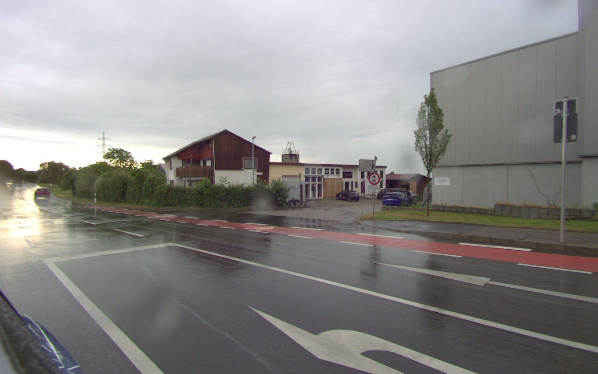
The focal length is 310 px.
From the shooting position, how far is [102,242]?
905 cm

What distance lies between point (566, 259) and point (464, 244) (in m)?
1.97

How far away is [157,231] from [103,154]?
64.8 m

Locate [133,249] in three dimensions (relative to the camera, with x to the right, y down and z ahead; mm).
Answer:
(-15092, 5788, 29186)

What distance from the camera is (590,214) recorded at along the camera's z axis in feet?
45.6

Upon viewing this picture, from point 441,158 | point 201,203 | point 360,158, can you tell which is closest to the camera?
point 360,158

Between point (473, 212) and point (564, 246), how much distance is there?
11833 millimetres

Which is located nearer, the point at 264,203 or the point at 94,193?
the point at 264,203

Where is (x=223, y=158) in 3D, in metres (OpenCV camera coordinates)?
(-8.37, -3.18, 36.85)

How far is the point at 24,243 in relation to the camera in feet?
29.8

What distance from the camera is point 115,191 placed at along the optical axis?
33.3 m

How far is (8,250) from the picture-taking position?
7.93m

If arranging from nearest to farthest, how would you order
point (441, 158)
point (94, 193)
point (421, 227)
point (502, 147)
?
point (421, 227)
point (441, 158)
point (502, 147)
point (94, 193)

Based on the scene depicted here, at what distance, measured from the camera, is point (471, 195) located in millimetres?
22939

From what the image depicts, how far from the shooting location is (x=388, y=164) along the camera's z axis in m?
14.1

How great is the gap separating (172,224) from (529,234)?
24939mm

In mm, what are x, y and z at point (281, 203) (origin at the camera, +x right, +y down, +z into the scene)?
(-1142, 1566, 28128)

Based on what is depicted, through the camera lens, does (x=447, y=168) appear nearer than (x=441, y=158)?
No

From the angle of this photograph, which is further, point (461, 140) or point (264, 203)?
point (264, 203)

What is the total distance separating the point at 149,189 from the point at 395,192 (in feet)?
73.8

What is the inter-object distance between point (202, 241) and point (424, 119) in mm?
19375

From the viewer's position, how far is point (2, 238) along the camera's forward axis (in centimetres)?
980

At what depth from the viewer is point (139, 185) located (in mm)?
30215
